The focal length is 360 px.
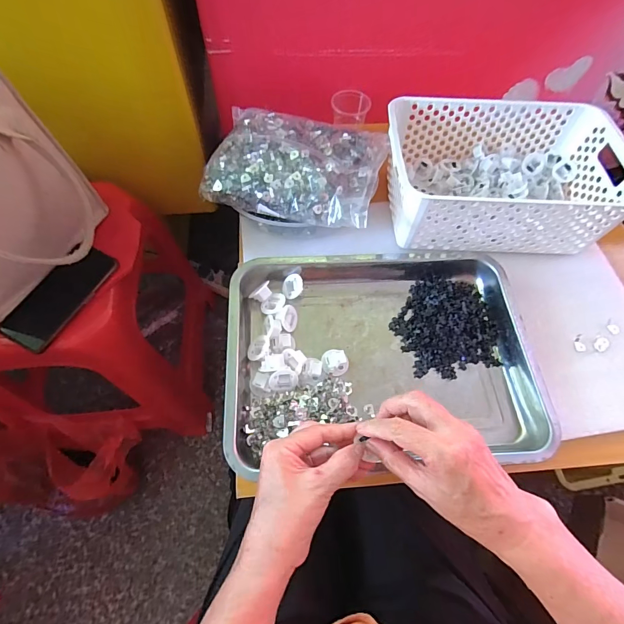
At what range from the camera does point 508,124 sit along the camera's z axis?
0.58 meters

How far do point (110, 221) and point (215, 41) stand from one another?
340mm

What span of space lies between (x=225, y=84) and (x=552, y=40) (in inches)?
21.40

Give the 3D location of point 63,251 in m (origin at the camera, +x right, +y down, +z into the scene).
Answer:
(-0.390, -0.095, 0.573)

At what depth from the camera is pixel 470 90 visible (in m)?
0.66

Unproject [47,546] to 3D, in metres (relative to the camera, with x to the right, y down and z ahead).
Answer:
(-0.648, 0.576, 0.894)

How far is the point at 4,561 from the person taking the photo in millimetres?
914

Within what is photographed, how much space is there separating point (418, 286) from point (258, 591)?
39.6 cm

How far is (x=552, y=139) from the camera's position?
23.35 inches

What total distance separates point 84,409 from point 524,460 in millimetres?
1219

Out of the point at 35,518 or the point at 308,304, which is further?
the point at 35,518

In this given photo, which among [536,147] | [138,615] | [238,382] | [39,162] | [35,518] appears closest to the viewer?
[238,382]

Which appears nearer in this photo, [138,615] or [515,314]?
[515,314]

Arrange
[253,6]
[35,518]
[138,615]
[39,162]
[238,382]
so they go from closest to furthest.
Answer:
[238,382], [39,162], [253,6], [138,615], [35,518]

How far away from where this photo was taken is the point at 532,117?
0.57 meters

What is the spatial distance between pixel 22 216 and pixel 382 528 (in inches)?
23.82

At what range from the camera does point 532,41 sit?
0.60m

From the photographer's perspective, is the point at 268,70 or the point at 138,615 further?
the point at 138,615

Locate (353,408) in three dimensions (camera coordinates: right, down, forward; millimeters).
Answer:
(50, 117, 441)

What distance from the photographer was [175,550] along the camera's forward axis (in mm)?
863

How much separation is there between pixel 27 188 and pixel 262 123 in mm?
323

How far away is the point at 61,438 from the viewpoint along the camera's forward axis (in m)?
0.84

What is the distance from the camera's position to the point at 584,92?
0.68m
